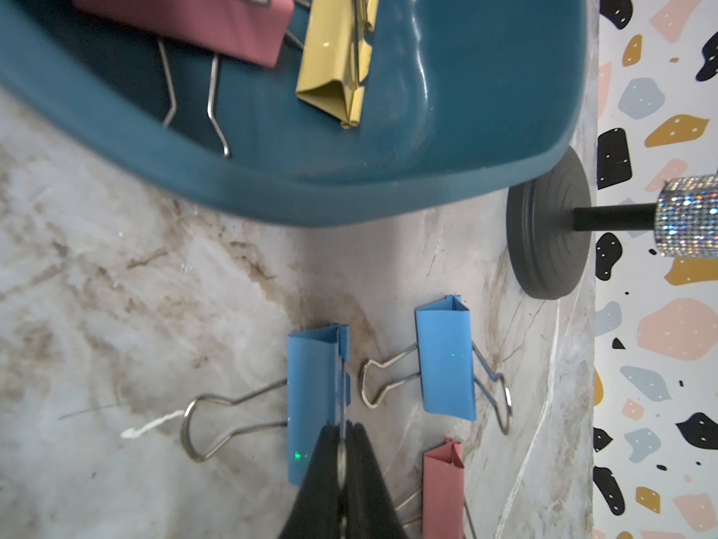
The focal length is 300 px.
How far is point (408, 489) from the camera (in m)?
0.157
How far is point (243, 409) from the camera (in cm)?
10.6
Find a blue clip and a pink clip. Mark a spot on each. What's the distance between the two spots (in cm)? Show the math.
Blue clip: pixel (444, 345), depth ≈ 14.6 cm
Pink clip: pixel (441, 463), depth ≈ 15.3 cm
Gap across the image ≈ 5.8 cm
Depth gap = 15.3 - 14.6 = 0.7 cm
Straight-line distance = √(gap across the image² + depth gap²) = √(5.8² + 0.7²) = 5.8 cm
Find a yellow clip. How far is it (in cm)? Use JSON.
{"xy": [328, 86], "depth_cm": 11.0}
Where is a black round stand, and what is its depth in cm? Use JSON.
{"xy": [552, 218], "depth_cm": 20.9}
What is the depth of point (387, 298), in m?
0.145
